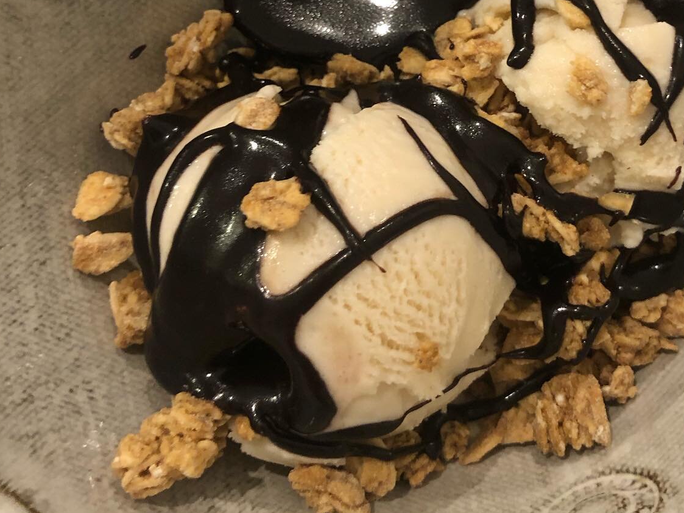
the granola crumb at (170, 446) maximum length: 2.0 cm.
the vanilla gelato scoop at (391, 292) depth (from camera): 19.3 cm.
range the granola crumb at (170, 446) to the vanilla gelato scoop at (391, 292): 4.4 cm.
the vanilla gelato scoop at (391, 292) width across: 5.9 cm.
